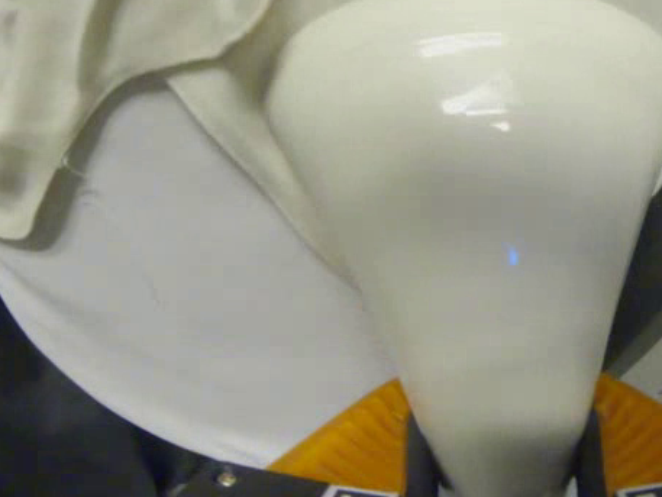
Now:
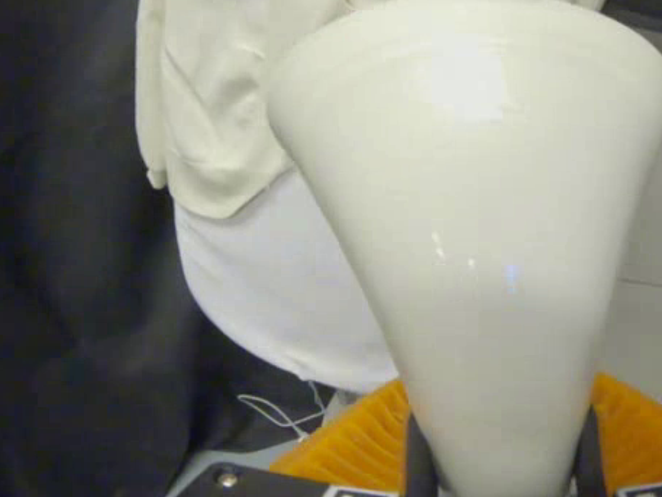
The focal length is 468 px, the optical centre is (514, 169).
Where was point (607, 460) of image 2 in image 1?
on the gripper
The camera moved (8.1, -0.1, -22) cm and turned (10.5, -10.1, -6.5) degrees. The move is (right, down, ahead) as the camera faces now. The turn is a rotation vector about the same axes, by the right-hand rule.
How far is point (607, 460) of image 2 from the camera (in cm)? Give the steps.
Match in image 1: it moves with the camera, so can't triangulate
Estimated depth: about 8.4 cm
